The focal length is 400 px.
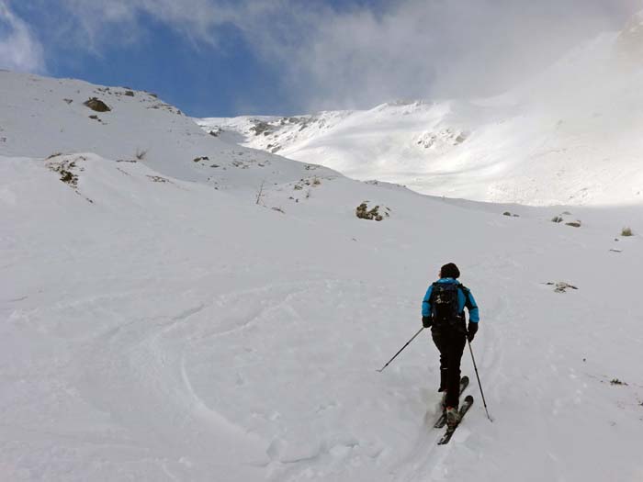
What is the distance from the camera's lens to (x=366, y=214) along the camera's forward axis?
717 inches

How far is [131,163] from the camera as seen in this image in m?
16.0

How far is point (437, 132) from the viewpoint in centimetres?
6284

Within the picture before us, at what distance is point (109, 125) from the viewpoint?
27.4m

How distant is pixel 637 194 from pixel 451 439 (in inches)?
1093

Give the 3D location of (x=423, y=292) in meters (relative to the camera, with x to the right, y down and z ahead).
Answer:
(2.61, 1.32, 10.27)

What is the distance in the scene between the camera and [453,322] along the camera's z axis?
16.5 feet

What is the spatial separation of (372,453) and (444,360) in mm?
1716

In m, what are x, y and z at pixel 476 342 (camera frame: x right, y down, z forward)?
(2.90, 1.91, 7.50)

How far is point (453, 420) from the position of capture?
184 inches

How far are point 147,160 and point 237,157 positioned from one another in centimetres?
624

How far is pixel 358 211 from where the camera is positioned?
1852cm

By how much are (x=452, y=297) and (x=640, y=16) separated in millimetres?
92976

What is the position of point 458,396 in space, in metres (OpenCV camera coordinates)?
(1.69, 1.91, 4.92)

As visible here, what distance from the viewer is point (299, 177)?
25797 millimetres

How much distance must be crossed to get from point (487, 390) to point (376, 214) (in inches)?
507

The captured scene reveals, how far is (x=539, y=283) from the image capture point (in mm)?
11977
